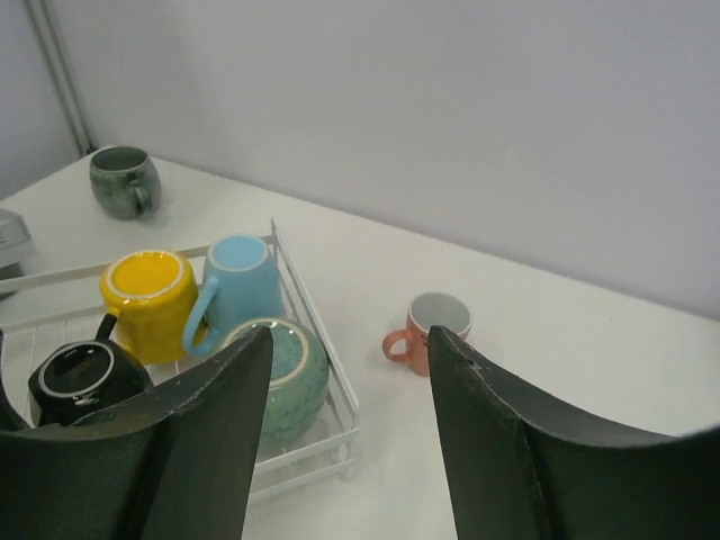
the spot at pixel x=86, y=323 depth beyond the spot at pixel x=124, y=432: 17.8 inches
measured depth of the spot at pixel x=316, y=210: 29.5 inches
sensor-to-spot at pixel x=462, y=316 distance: 19.0 inches
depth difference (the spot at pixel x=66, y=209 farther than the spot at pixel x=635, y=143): 5.6 inches
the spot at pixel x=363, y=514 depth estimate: 15.6 inches
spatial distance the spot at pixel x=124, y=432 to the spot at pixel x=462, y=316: 17.6 inches
